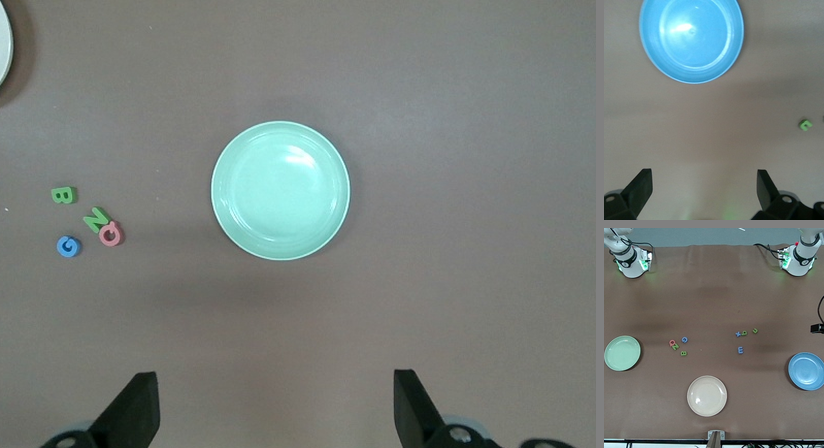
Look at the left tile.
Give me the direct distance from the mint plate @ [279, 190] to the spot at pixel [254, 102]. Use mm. Approx. 131mm.
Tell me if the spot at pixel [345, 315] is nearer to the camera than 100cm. Yes.
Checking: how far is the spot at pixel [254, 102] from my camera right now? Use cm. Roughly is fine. Approx. 58cm.
